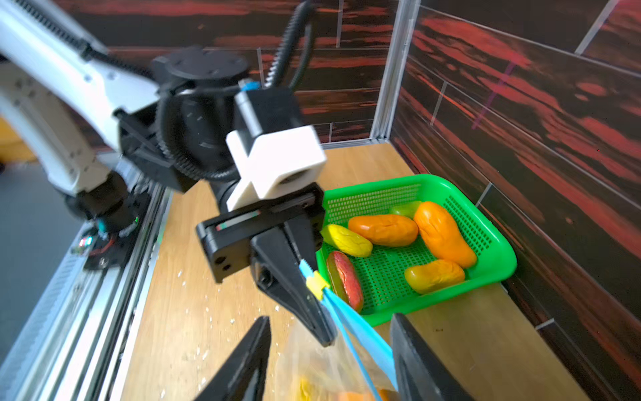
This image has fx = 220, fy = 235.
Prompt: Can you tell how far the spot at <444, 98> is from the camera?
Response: The distance between the lens and the spot at <444, 98> is 0.561 m.

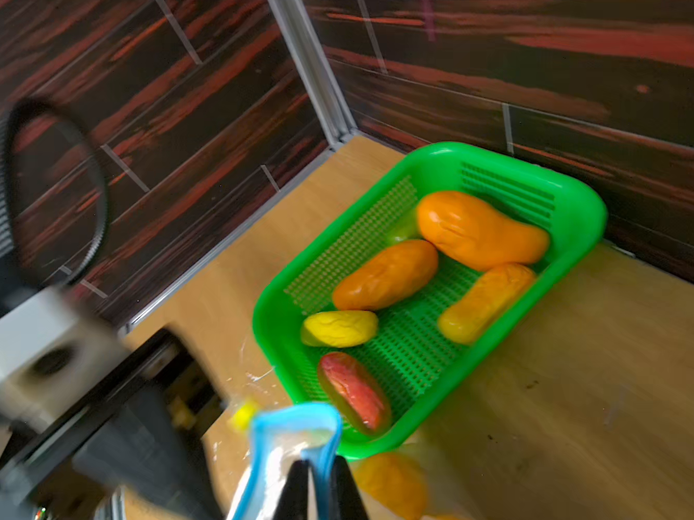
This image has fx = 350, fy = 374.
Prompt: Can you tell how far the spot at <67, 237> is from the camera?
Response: The distance between the lens and the spot at <67, 237> is 0.645 m.

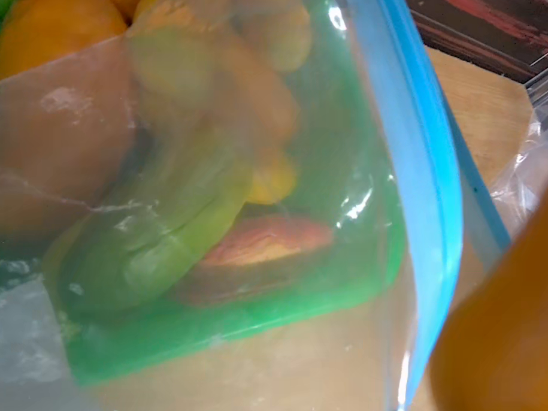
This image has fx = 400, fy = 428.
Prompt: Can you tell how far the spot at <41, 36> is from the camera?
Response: The distance between the lens and the spot at <41, 36> is 0.255 m.

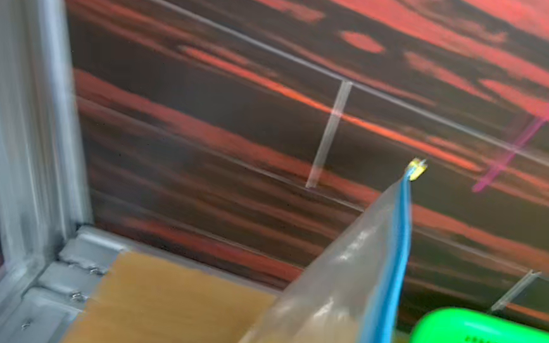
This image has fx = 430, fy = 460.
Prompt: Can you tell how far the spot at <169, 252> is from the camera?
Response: The distance between the lens and the spot at <169, 252> is 0.453 m.

